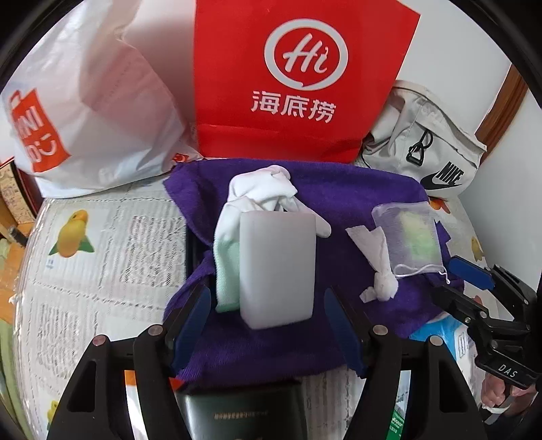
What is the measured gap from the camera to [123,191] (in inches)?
8.32

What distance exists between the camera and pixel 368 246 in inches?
8.42

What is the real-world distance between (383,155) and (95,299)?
43.0 centimetres

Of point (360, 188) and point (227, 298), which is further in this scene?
point (360, 188)

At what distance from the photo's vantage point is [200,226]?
0.173 meters

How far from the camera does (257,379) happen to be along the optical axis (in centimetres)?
11.5

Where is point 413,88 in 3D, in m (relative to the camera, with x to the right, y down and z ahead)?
(0.206, -0.208, 0.182)

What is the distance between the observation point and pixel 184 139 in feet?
0.788

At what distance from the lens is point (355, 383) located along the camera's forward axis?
15.3 cm

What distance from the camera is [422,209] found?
226 mm

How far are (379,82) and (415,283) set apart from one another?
24.8 cm

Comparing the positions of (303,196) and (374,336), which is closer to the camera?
(374,336)

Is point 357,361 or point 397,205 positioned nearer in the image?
point 357,361

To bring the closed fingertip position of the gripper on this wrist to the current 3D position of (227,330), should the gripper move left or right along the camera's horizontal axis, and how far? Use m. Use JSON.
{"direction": "left", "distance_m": 0.031}

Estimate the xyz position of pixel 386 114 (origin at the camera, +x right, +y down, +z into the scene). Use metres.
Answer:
(0.182, -0.184, 0.241)

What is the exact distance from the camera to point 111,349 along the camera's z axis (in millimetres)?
60

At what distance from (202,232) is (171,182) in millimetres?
65

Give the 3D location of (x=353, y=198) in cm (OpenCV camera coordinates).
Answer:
(11.6, -5.0, 26.1)

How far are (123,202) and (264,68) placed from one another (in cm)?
21.7

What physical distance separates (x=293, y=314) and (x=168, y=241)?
139 mm

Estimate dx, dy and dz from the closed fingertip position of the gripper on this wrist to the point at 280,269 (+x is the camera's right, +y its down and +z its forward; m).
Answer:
(0.009, -0.012, 0.006)

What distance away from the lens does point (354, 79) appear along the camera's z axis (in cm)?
16.5

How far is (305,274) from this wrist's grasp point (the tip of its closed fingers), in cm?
3.1

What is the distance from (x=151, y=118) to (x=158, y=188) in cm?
8.6

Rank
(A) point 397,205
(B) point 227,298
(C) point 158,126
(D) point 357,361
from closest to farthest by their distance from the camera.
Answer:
1. (D) point 357,361
2. (B) point 227,298
3. (C) point 158,126
4. (A) point 397,205

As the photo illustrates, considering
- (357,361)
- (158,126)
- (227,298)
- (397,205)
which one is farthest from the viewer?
(397,205)

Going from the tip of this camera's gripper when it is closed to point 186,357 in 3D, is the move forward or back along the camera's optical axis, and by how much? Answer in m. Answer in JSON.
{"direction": "back", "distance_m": 0.058}
